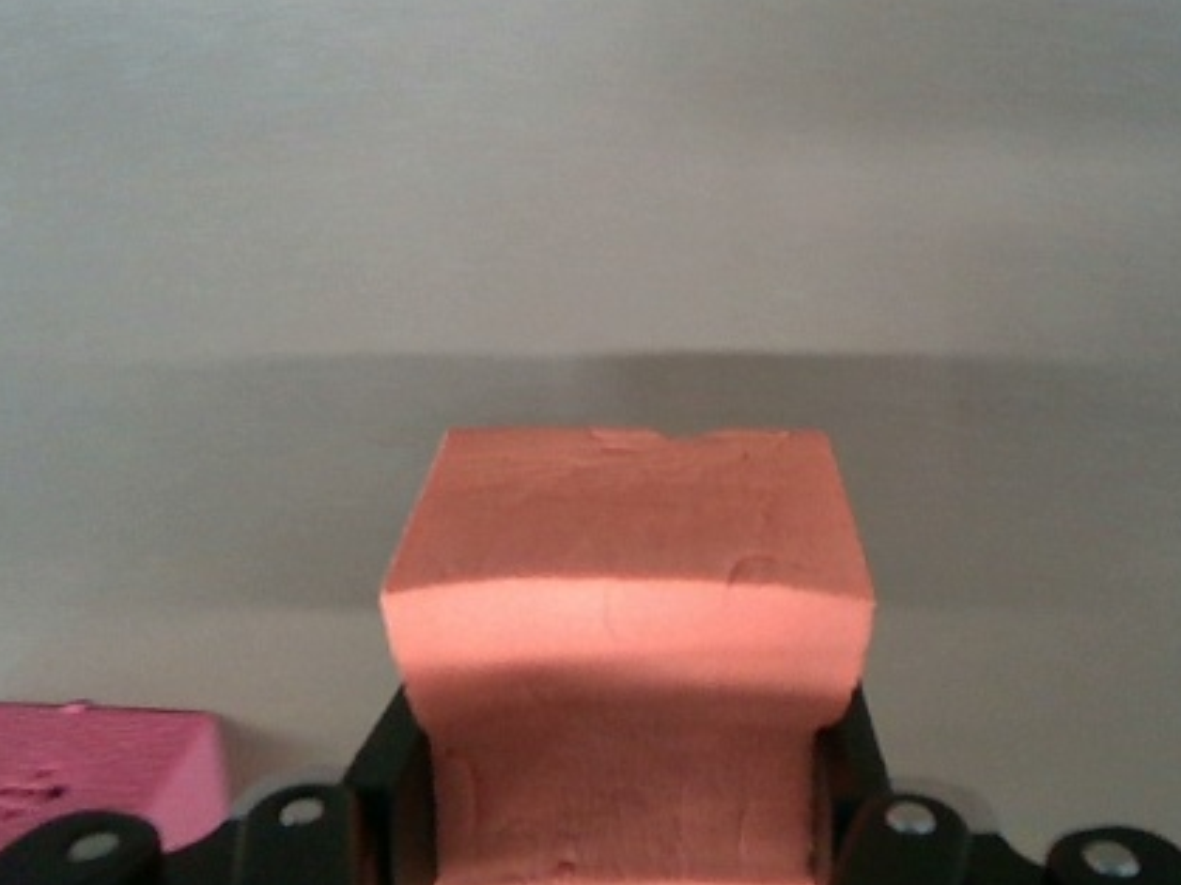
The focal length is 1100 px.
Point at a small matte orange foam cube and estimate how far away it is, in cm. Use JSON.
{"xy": [627, 610], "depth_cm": 13.2}
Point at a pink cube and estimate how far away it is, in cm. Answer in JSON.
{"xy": [21, 765], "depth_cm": 25.5}
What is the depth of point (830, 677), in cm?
13.5
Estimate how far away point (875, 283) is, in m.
0.23
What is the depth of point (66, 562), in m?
0.26
